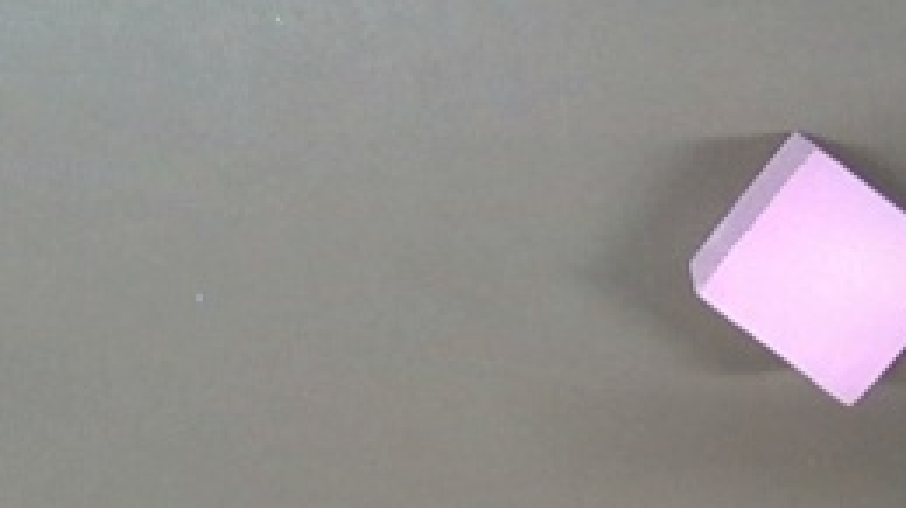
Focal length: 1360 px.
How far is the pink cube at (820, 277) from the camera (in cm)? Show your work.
True span ≈ 6.0 cm
Endpoints: (768, 348), (883, 194)
Span in the image = √((883 − 768)² + (348 − 194)²) = 192 px
Depth = focal length × true span ÷ span in the image = 1360 × 6.0 ÷ 192 = 42.5 cm
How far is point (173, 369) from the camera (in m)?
0.521
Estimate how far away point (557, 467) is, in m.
0.517
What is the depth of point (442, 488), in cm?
52.3
